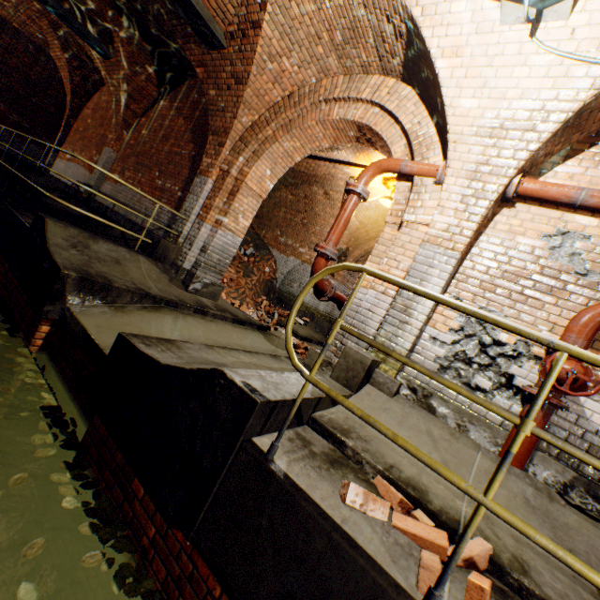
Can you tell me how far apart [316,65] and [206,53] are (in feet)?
7.39

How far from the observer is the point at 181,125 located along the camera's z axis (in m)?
7.66

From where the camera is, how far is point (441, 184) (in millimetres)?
3848

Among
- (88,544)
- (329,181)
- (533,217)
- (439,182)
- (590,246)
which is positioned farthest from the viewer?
(329,181)

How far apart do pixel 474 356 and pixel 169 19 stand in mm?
7989

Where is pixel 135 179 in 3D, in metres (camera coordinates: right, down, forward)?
(-4.47, -3.28, 8.16)

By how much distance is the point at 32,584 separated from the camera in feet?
5.65

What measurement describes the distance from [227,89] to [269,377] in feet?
19.5

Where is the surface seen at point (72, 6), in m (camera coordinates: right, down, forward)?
(-5.28, -6.82, 6.96)

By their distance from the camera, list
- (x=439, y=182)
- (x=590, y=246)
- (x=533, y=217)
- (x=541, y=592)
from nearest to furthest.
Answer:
(x=541, y=592)
(x=590, y=246)
(x=533, y=217)
(x=439, y=182)

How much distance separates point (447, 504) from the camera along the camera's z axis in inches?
85.1

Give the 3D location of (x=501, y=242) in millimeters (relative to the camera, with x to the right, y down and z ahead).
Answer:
(2349, -673, 3504)

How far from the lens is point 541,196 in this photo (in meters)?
3.29

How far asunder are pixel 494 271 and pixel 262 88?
5.11 m

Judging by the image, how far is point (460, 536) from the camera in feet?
4.32

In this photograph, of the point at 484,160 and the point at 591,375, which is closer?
the point at 591,375

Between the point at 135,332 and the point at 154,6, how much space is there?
256 inches

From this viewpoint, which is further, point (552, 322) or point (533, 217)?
point (533, 217)

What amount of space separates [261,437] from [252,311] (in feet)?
22.0

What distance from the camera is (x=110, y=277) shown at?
4.37m

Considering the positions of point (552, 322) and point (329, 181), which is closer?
point (552, 322)

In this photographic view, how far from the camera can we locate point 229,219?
614cm

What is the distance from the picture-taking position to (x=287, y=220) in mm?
11680
